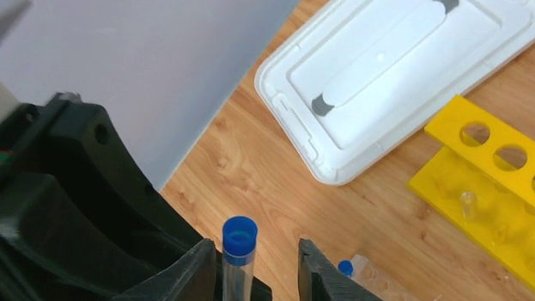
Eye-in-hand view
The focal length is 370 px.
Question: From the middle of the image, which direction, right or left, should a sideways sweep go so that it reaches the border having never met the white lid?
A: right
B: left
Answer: B

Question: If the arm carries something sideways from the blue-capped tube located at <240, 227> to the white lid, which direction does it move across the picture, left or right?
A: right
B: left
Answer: A

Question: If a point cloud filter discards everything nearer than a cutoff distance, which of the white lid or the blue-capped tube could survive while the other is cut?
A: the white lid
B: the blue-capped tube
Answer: A

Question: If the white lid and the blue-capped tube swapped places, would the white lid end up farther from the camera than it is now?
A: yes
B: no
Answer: B

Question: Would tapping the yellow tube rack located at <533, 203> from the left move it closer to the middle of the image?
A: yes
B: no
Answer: B

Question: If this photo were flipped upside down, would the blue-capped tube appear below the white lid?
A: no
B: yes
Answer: A

